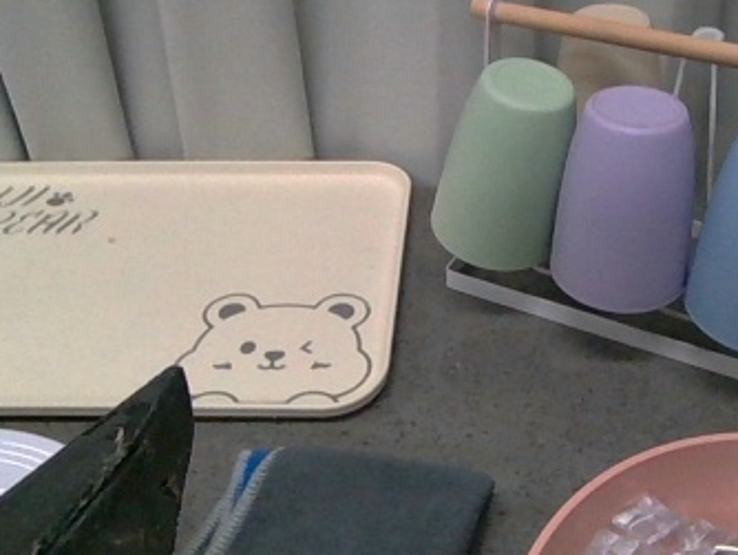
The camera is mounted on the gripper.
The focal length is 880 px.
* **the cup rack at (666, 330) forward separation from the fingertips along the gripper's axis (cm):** 33.0
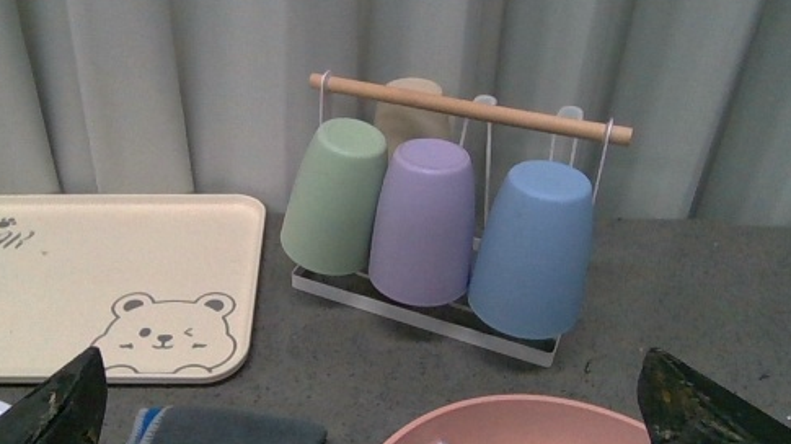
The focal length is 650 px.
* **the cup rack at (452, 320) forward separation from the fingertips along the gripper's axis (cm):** 33.1
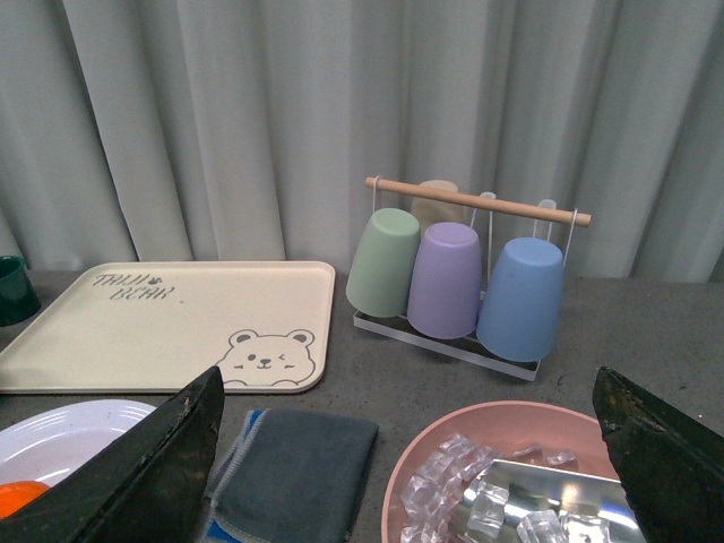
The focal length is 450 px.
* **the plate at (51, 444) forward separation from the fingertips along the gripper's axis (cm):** 19.3
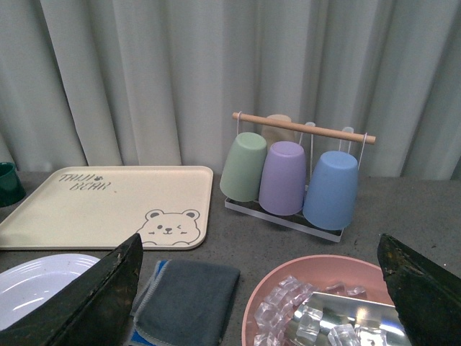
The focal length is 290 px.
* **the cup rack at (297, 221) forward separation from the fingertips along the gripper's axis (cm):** 33.0
